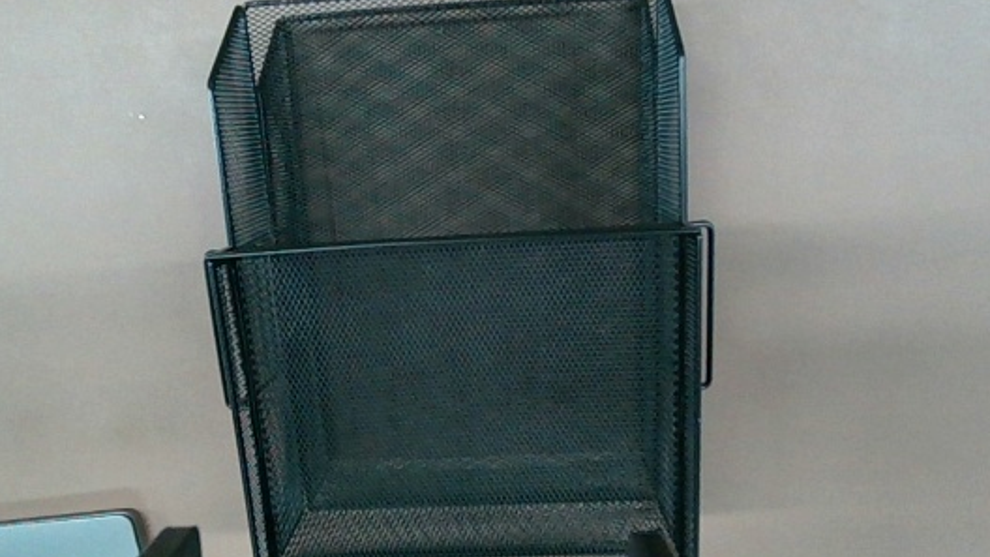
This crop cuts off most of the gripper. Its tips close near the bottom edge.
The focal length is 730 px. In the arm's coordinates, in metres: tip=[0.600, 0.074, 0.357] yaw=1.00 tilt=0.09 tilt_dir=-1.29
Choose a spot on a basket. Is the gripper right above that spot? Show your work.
Basket: pixel (454, 302)
Where the gripper would land: (479, 279)
Offset right in the picture ≈ -0.017 m
Offset up in the picture ≈ -0.017 m
Picture right, in the arm's axes = (cos(yaw), sin(yaw)) = (cos(1.00), sin(1.00)) = (0.540, 0.841)
Picture up, in the arm's axes = (-sin(yaw), cos(yaw)) = (-0.841, 0.540)
Move = offset right × picture right + offset up × picture up = -0.017 × (0.540, 0.841) + (-0.017) × (-0.841, 0.540) = (0.005, -0.023) m
New position = tip + move = (0.600, 0.074) + (0.005, -0.023) = (0.605, 0.051) m
Length of the move = √(0.005² + (-0.023)²) = 0.024 m
Lined up (within 0.02 m)? 0.024 ≥ 0.02, so no
